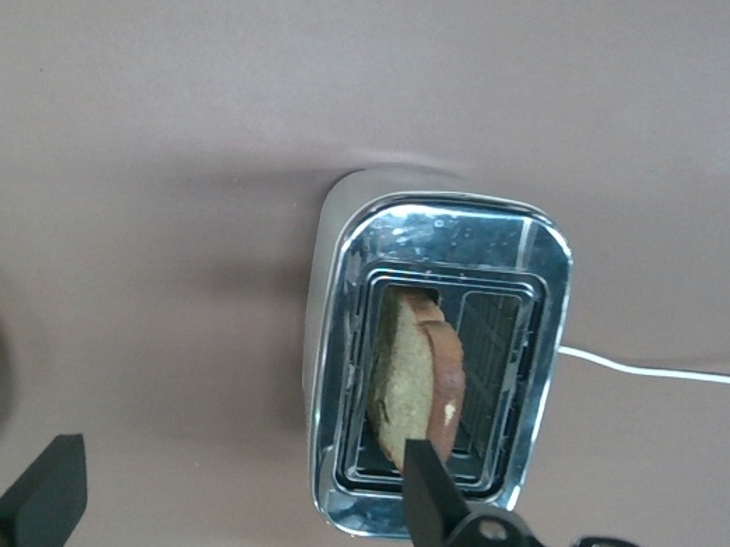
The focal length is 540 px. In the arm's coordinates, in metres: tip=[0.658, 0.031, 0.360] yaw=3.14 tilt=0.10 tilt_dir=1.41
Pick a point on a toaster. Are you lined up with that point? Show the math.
Toaster: pixel (346, 336)
Spot straight below the gripper: (276, 234)
Error right in the picture ≈ 0.048 m
Error up in the picture ≈ -0.034 m
Picture right, in the arm's axes = (cos(yaw), sin(yaw)) = (cos(3.14), sin(3.14)) = (-1.000, 0.002)
Picture up, in the arm's axes = (-sin(yaw), cos(yaw)) = (-0.002, -1.000)
Move = error right · picture right + error up · picture up = 0.048 · (-1.000, 0.002) + (-0.034) · (-0.002, -1.000) = (-0.048, 0.034) m
Target = tip + move = (0.658, 0.031) + (-0.048, 0.034) = (0.610, 0.065) m
Distance to move = √((-0.048)² + 0.034²) = 0.059 m
Lined up (within 0.02 m)? 0.059 ≥ 0.02, so no
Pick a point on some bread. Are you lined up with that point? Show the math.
Bread: pixel (410, 371)
Spot straight below the gripper: (276, 234)
Error right in the picture ≈ 0.085 m
Error up in the picture ≈ -0.048 m
Picture right, in the arm's axes = (cos(yaw), sin(yaw)) = (cos(3.14), sin(3.14)) = (-1.000, 0.002)
Picture up, in the arm's axes = (-sin(yaw), cos(yaw)) = (-0.002, -1.000)
Move = error right · picture right + error up · picture up = 0.085 · (-1.000, 0.002) + (-0.048) · (-0.002, -1.000) = (-0.085, 0.048) m
Target = tip + move = (0.658, 0.031) + (-0.085, 0.048) = (0.573, 0.079) m
Distance to move = √((-0.085)² + 0.048²) = 0.098 m
Lined up (within 0.02 m)? 0.098 ≥ 0.02, so no
